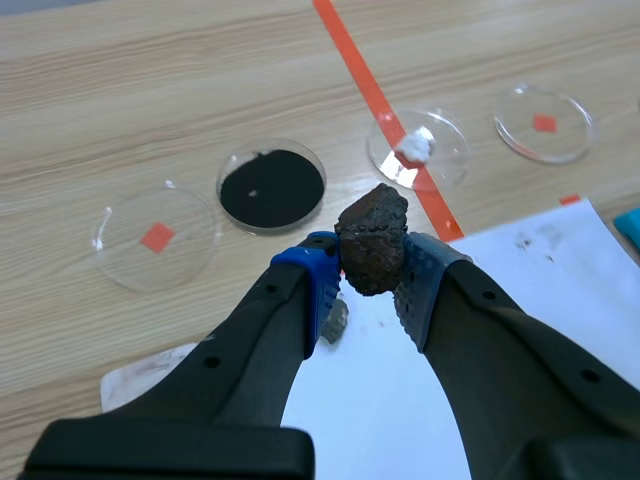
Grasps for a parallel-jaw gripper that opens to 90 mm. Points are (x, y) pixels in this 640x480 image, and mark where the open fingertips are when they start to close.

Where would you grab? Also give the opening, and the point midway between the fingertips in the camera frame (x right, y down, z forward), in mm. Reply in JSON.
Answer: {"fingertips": [[391, 171], [436, 125]], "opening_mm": 69, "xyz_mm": [78, -86, 336]}

